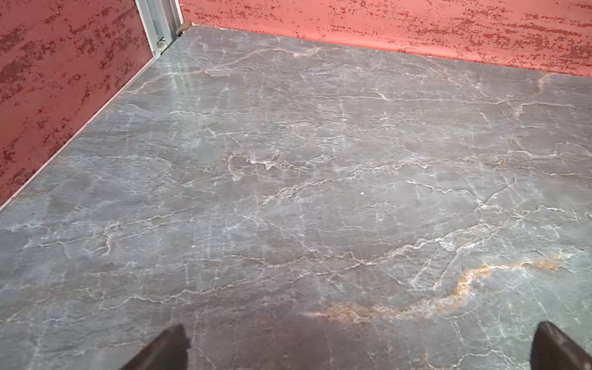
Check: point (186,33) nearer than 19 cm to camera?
No
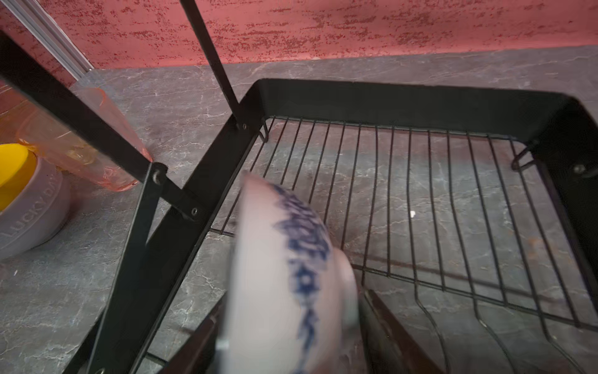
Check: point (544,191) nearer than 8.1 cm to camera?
No
